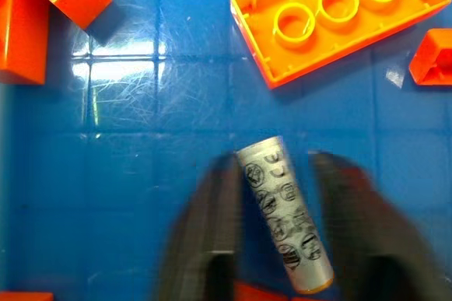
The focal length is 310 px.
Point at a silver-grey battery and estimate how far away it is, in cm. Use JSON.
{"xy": [284, 212], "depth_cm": 9.9}
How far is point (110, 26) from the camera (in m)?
0.12
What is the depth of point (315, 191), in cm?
11.4
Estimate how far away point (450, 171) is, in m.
0.12
